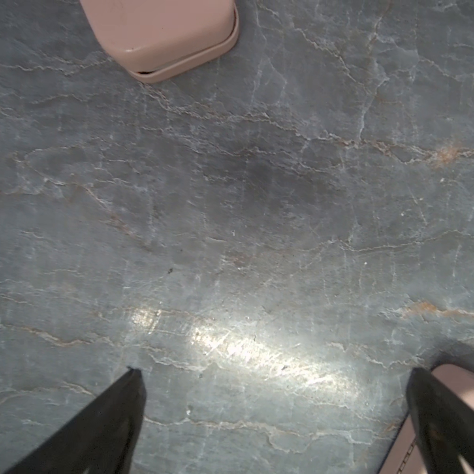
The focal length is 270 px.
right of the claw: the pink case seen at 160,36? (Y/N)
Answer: N
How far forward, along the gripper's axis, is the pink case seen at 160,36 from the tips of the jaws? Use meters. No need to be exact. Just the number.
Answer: 0.09
